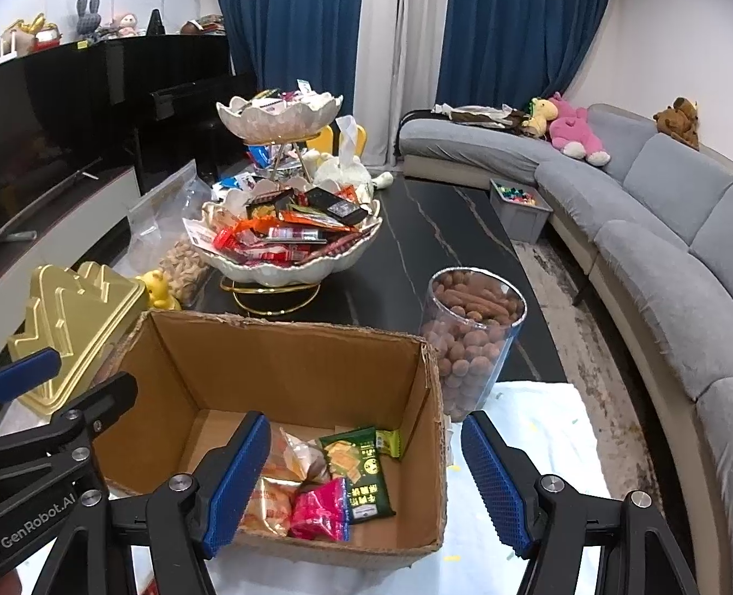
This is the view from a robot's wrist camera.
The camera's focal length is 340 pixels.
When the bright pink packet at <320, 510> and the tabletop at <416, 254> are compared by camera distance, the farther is the tabletop.
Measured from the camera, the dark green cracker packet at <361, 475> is 27 cm away.
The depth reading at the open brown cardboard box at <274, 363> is 27 cm.
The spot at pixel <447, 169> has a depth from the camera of 169 cm.
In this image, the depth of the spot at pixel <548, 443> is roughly 32 cm.
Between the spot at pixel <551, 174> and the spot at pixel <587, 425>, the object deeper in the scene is the spot at pixel <551, 174>.
